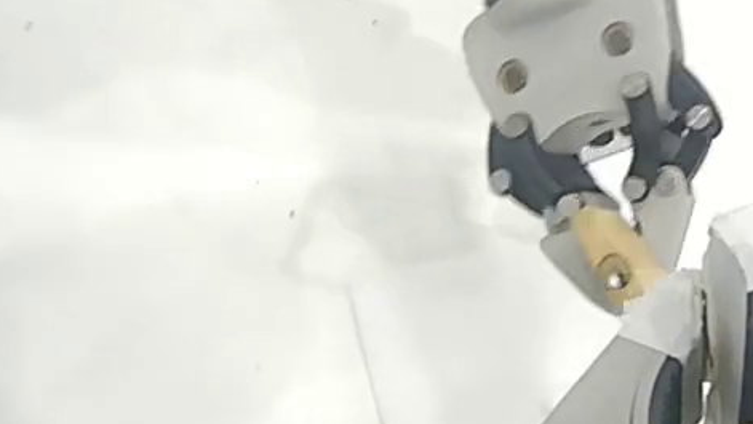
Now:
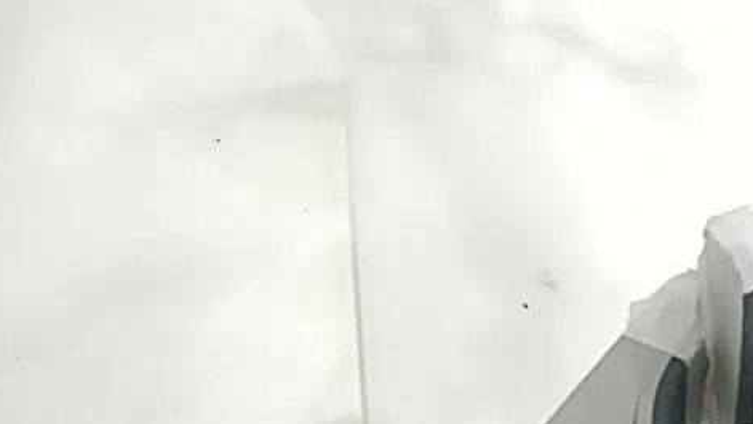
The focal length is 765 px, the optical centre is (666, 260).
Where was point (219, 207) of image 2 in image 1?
[264, 416]
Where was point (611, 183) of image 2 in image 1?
[572, 318]
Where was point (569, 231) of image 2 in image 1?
[547, 366]
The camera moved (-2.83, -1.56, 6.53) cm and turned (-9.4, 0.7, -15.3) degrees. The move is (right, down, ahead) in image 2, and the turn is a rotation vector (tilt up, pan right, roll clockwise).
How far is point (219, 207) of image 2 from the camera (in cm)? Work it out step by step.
In image 1: (264, 416)
Lens distortion: too large to triangulate
Depth by eye ~ 25.8 cm
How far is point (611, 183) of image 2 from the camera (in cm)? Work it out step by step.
In image 1: (572, 318)
Lens distortion: small
Without the rotation = (572, 318) rotated by (9.4, -0.7, 15.3) degrees = (567, 165)
Disparity in x = 567 - 611 = -44 px
Pixels from centre = 567 - 666 = -99 px
Depth = (focal length * move right - pixels from centre * move ahead) / disparity = (765 * (-2.83) - (-99) * 6.53) / (-44) = (-2164.95 - (-646.47)) / (-44) = -1518.48 / (-44) = 34.5 cm
